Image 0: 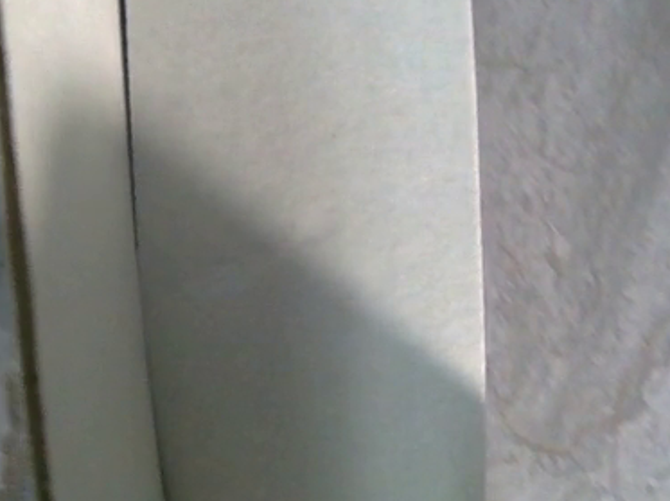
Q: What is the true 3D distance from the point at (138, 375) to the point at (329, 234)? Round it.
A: 2 cm
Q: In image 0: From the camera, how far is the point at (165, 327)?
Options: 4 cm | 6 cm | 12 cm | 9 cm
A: 6 cm
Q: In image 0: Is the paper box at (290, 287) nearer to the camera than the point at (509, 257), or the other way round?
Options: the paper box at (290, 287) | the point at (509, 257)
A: the paper box at (290, 287)
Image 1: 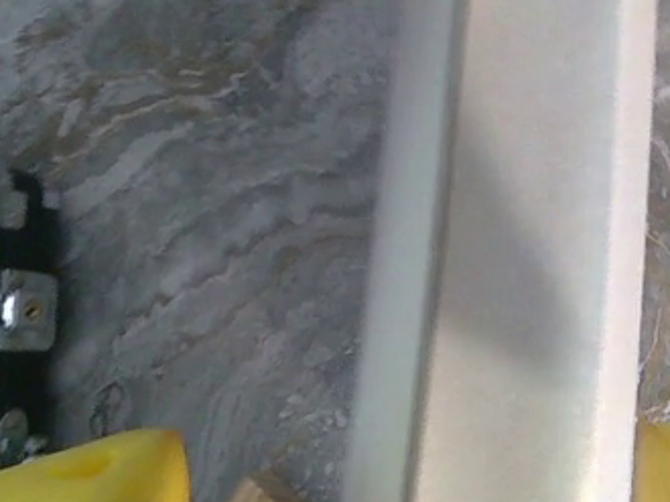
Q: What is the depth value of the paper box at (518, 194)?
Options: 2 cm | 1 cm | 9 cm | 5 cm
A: 9 cm
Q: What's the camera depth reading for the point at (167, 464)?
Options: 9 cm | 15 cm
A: 9 cm
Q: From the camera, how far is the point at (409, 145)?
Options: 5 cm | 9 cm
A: 9 cm
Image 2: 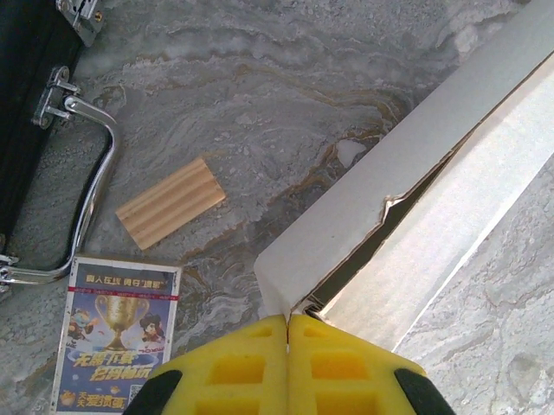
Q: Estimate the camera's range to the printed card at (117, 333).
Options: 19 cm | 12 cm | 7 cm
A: 19 cm
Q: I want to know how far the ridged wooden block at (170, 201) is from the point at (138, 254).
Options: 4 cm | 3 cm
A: 4 cm
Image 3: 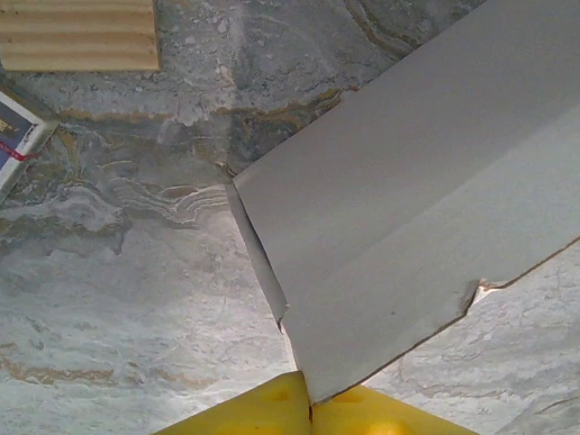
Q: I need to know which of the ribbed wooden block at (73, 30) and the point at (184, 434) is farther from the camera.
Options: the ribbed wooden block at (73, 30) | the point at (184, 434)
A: the ribbed wooden block at (73, 30)
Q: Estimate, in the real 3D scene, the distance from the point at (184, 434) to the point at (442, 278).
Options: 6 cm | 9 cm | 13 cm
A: 6 cm
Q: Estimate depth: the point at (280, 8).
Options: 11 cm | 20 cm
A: 20 cm
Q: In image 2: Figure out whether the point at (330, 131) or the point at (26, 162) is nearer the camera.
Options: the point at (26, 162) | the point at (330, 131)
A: the point at (26, 162)
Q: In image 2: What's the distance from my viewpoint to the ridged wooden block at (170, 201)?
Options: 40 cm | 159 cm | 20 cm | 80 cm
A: 20 cm
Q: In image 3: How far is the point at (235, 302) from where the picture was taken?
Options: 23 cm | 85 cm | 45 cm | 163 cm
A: 23 cm
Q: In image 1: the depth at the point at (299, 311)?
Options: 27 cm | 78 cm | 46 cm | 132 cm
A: 27 cm
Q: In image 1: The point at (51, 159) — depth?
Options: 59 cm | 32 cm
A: 32 cm
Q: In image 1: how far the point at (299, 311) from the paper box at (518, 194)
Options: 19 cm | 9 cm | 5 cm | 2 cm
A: 19 cm
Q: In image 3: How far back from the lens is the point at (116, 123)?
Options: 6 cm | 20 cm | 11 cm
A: 20 cm
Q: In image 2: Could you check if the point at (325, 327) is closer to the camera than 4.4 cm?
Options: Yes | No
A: No
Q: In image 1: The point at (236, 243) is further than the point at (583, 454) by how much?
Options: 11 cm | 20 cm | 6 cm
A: 20 cm
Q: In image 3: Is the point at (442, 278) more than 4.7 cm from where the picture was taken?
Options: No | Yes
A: Yes
